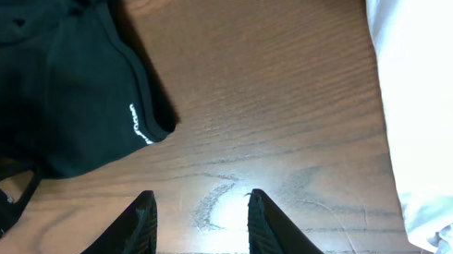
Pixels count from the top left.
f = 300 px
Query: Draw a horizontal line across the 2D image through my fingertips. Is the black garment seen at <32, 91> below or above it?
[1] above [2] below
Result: 1
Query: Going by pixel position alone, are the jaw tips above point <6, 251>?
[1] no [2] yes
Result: 2
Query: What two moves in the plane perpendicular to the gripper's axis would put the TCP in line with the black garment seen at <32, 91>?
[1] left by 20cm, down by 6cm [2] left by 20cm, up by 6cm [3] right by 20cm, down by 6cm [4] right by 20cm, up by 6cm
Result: 1
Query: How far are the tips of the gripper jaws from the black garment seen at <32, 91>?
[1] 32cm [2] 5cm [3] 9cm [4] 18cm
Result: 1
